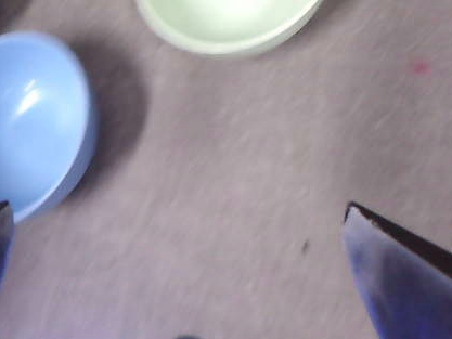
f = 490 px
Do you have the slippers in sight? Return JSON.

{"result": false}

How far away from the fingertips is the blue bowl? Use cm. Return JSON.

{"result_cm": 30.2}

